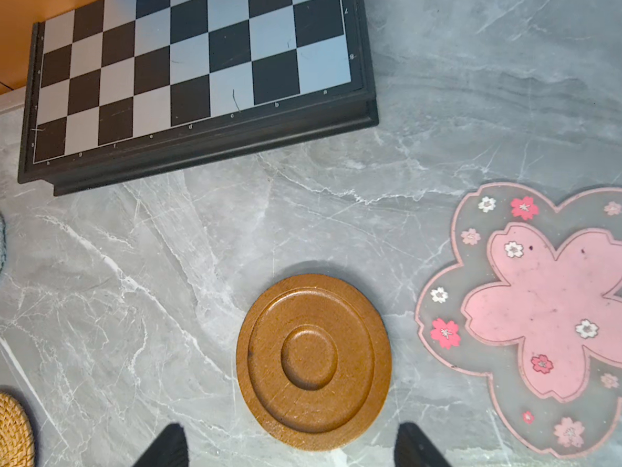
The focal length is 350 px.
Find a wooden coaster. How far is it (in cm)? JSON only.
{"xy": [314, 361], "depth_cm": 24.8}
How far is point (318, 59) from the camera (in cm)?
25.3
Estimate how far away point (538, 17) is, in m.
0.251
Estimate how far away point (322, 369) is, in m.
0.245
